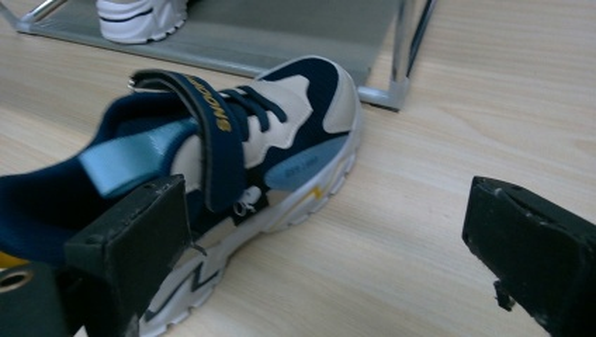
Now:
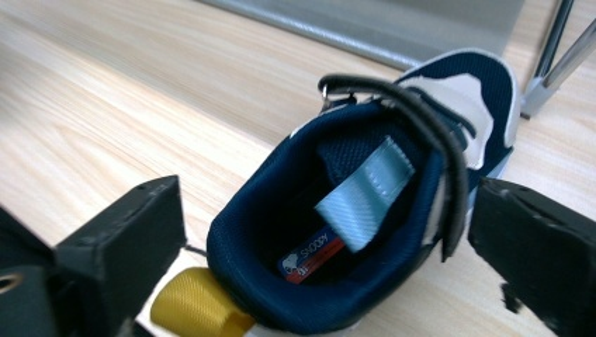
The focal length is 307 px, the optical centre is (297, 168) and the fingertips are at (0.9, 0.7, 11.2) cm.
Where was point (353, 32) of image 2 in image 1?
[248, 60]
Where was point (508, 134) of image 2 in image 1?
[328, 120]
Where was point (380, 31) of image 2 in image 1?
[271, 56]
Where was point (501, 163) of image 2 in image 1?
[322, 145]
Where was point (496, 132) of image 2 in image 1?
[314, 119]
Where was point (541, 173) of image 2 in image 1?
[408, 156]
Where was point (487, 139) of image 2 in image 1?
[301, 124]
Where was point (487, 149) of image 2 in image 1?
[299, 132]
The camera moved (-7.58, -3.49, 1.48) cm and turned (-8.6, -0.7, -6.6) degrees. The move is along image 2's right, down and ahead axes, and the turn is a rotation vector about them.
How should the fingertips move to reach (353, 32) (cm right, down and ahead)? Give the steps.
Match in image 1: (248, 60)
Lens distortion: small
With the camera's turn undone = (248, 60) rotated by (8.6, 0.7, 6.6) degrees = (265, 0)
Disparity in x = 265 - 353 = -88 px
Pixels from centre = 265 - 297 = -32 px
Depth = (focal length * move right - pixels from centre * move ahead) / disparity = (307 * (-7.58) - (-32) * 1.48) / (-88) = (-2327.06 - (-47.36)) / (-88) = -2279.7 / (-88) = 25.9 cm
Right of the camera = (x - centre x) * depth / focal length = (353 - 297) * 25.9 / 307 = 4.7 cm
Down from the camera = (y - centre y) * depth / focal length = (32 - 168) * 25.9 / 307 = -11.5 cm
Offset = (right, down, depth) - fingertips = (4.7, -11.5, 25.9) - (0.9, 0.7, 11.2) = (3.8, -12.2, 14.7) cm
Between the fingers? no
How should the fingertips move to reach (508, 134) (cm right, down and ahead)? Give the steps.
Match in image 1: (328, 120)
Lens distortion: small
With the camera's turn undone = (328, 120) rotated by (8.6, 0.7, 6.6) degrees = (341, 76)
Disparity in x = 341 - 508 = -167 px
Pixels from centre = 341 - 297 = 44 px
Depth = (focal length * move right - pixels from centre * move ahead) / disparity = (307 * (-7.58) - 44 * 1.48) / (-167) = (-2327.06 - 65.12) / (-167) = -2392.18 / (-167) = 14.3 cm
Right of the camera = (x - centre x) * depth / focal length = (508 - 297) * 14.3 / 307 = 9.8 cm
Down from the camera = (y - centre y) * depth / focal length = (134 - 168) * 14.3 / 307 = -1.6 cm
Offset = (right, down, depth) - fingertips = (9.8, -1.6, 14.3) - (0.9, 0.7, 11.2) = (8.9, -2.3, 3.1) cm
Between the fingers? no
